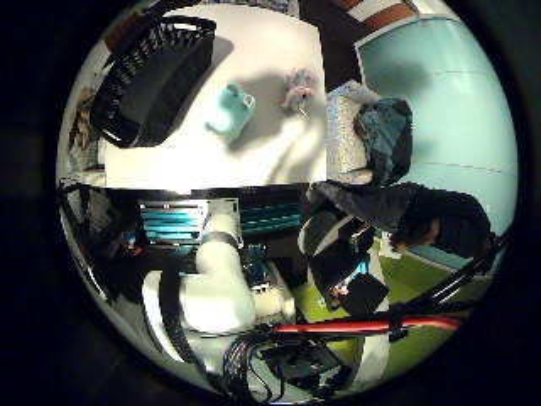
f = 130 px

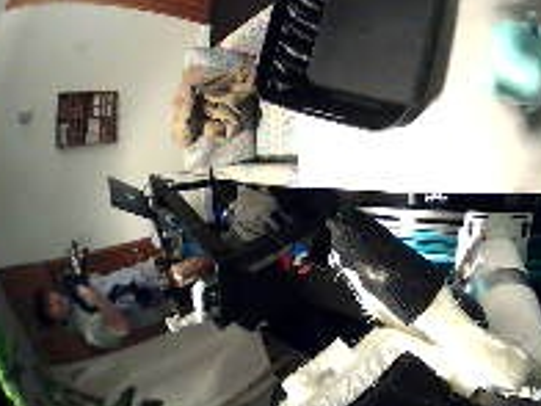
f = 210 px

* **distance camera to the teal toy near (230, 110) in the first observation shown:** 251 millimetres
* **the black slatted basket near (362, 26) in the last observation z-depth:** 287 millimetres
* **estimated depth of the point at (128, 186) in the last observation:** 1123 millimetres
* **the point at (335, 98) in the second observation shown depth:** 380 millimetres
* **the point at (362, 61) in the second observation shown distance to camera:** 313 millimetres
